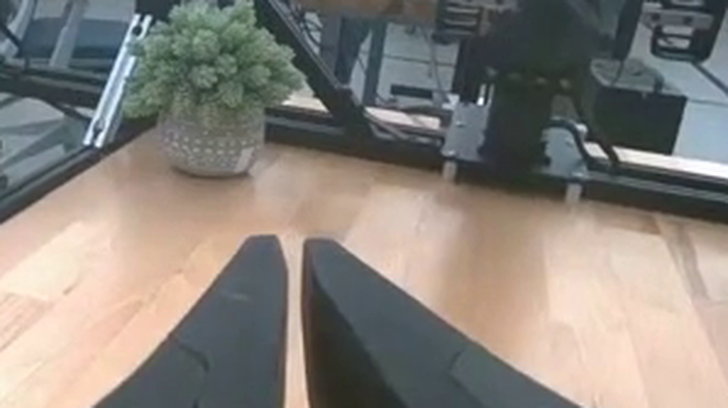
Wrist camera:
What distance separates pixel (274, 177) from the camera? A rough figure will do. Say it as you would aloud.
Answer: Seventy centimetres
What's the z-distance of pixel (23, 245) from the camera? A rough figure will do. Say it as you would aloud.
Answer: Fifty-one centimetres
Tell me the distance between the camera and pixel (150, 299). A rough figure will do. Say it as you would aloud.
Answer: Forty-seven centimetres
Where along the depth axis is pixel (30, 130), counting from the camera? A rough figure will do. Say it as you would aloud.
Answer: Two hundred eighty-nine centimetres
